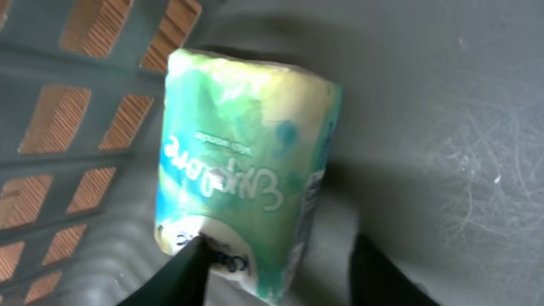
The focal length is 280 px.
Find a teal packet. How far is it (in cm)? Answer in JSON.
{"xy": [252, 110], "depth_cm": 7.5}
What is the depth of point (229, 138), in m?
0.078
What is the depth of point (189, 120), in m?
0.082
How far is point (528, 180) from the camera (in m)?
0.079
